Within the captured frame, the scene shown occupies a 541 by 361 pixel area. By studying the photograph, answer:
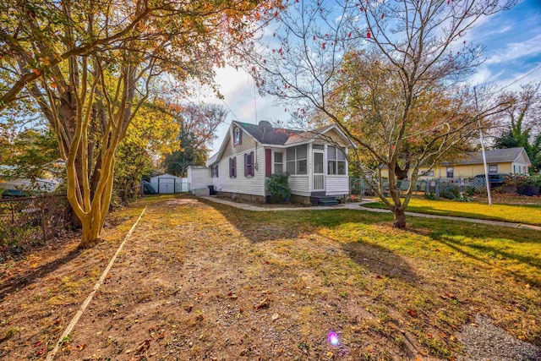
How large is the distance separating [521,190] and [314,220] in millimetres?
18782

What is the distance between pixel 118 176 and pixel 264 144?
690 cm

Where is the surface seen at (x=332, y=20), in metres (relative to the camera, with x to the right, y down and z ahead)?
(1.44, -3.69, 5.08)

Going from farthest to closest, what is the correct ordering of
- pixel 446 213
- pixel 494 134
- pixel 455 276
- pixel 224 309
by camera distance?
1. pixel 494 134
2. pixel 446 213
3. pixel 455 276
4. pixel 224 309

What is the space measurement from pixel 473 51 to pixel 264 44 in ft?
15.6

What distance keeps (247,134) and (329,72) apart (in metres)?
8.03

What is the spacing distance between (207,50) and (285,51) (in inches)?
75.4

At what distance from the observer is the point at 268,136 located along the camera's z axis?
1290 cm

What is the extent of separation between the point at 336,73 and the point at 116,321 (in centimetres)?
682

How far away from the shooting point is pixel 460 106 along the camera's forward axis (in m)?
10.0

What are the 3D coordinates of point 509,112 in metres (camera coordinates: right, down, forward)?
(6.84, -1.94, 6.29)

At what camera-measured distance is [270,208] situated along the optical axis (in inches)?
405

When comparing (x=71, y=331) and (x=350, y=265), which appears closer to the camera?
(x=71, y=331)

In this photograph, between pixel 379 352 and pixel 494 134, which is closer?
pixel 379 352

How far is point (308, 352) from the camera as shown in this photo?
6.15 ft

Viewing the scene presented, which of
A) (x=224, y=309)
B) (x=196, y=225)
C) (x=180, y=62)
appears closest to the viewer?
(x=224, y=309)

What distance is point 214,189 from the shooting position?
69.0 feet

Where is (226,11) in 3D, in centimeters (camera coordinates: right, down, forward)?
(-78, -302, 392)

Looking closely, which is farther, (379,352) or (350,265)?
(350,265)

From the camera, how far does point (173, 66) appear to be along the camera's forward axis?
5301mm

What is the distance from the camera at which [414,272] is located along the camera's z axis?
342 centimetres

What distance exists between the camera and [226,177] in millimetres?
17203

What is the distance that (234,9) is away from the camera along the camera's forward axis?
377cm
